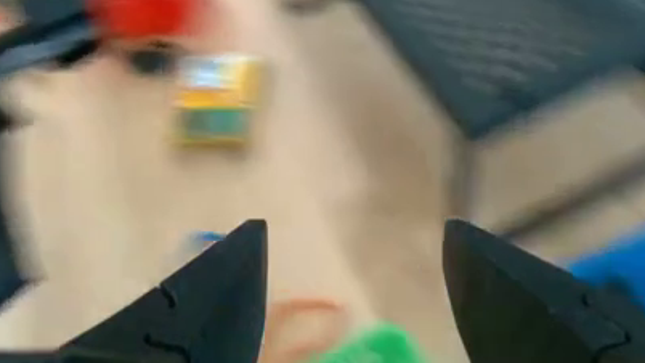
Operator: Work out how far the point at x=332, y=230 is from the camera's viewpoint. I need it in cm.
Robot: 38.5 centimeters
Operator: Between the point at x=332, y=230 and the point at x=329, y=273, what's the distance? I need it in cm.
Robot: 3.3 centimeters
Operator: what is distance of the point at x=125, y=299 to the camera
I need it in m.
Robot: 0.380 meters
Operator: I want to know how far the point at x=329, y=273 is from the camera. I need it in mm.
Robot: 368 millimeters
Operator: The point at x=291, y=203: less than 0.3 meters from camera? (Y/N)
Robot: N
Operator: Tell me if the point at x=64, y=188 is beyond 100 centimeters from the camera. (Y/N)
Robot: N
